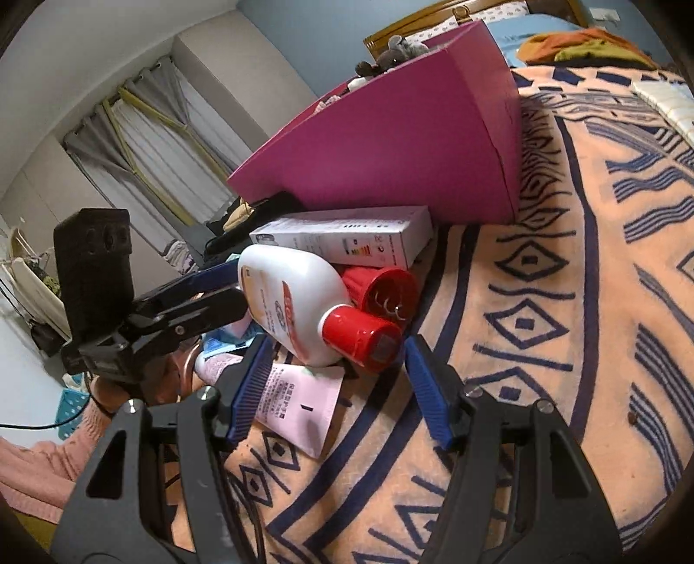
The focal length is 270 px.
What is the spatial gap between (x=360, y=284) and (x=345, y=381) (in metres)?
0.055

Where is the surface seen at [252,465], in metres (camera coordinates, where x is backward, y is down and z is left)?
(-0.132, 0.124, 0.054)

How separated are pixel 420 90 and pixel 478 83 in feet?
0.112

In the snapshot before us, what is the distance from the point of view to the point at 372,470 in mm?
96

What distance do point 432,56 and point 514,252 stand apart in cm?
10.4

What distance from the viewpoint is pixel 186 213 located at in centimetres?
215.4

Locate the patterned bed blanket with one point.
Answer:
[586, 304]

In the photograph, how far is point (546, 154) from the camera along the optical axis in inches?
5.39

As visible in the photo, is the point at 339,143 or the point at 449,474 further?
the point at 339,143

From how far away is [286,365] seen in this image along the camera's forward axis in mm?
152

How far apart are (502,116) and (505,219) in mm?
66

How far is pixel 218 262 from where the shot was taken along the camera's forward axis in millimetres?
290

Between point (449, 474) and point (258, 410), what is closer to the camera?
point (449, 474)

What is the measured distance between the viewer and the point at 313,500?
0.320 feet

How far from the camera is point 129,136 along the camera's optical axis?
1673 mm

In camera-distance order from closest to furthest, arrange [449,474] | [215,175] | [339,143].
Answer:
[449,474], [339,143], [215,175]

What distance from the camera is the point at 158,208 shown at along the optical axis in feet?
6.505

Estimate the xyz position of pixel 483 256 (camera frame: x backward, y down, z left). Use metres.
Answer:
(-0.129, -0.009, -0.080)
